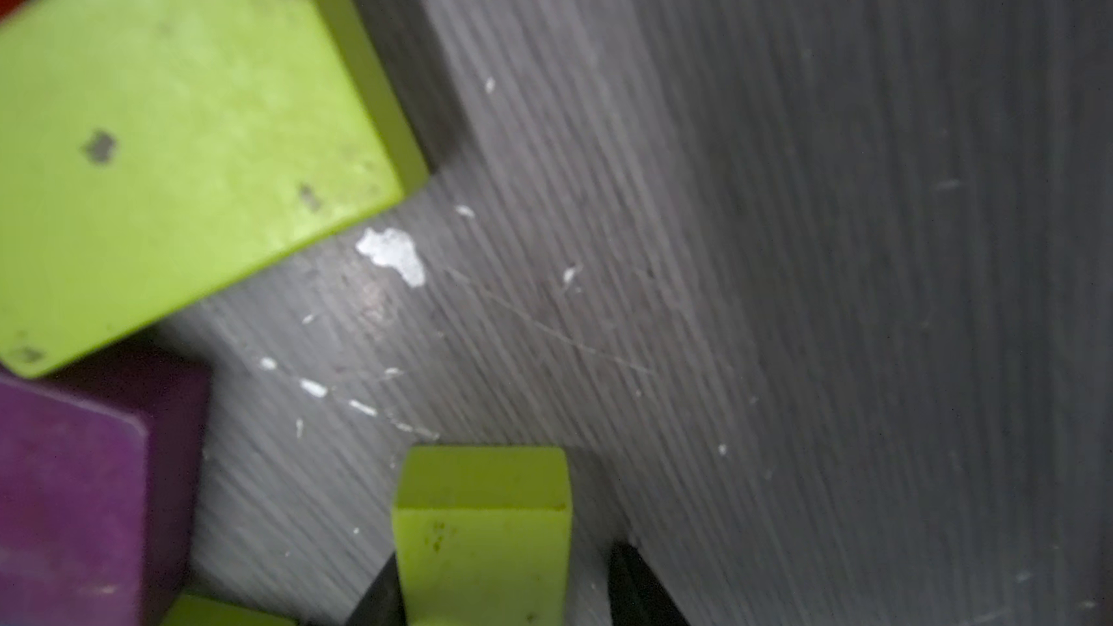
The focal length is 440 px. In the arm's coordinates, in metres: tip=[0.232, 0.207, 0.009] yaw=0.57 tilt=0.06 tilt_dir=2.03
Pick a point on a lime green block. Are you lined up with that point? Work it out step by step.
Lime green block: at (481, 511)
Spot straight below the gripper: (523, 567)
Gap right in the picture ≈ -0.007 m
Gap up in the picture ≈ 0.030 m
Picture right, in the arm's axes = (cos(yaw), sin(yaw)) = (cos(0.57), sin(0.57)) = (0.842, 0.540)
Picture up, in the arm's axes = (-sin(yaw), cos(yaw)) = (-0.540, 0.842)
Move = gap right · picture right + gap up · picture up = -0.007 · (0.842, 0.540) + 0.030 · (-0.540, 0.842) = (-0.022, 0.021) m
Goal = tip + move = (0.232, 0.207) + (-0.022, 0.021) = (0.210, 0.228) m
Length of the move = √((-0.022)² + 0.021²) = 0.030 m
Lined up (within 0.02 m)? 0.030 ≥ 0.02, so no
